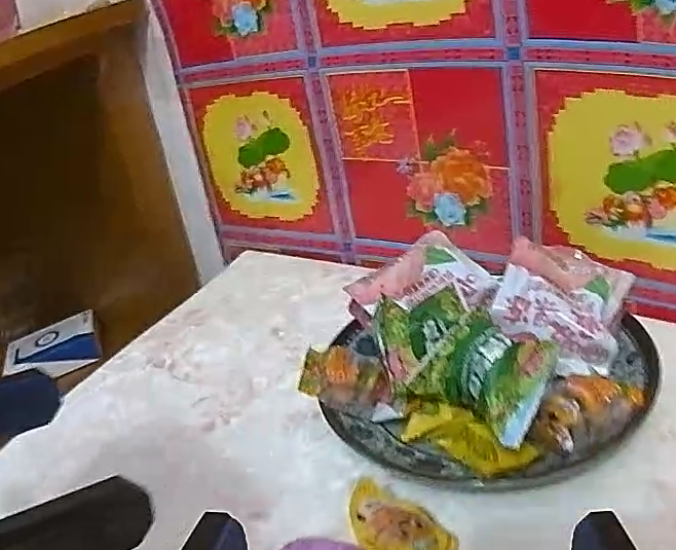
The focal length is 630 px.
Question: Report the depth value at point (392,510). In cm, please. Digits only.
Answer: 23.9

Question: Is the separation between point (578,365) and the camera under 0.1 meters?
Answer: No

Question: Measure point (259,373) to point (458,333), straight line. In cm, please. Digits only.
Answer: 14.7

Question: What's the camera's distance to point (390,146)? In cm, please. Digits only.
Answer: 43.0

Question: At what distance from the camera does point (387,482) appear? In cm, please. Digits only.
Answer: 27.5

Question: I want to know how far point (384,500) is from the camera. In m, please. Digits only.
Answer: 0.250

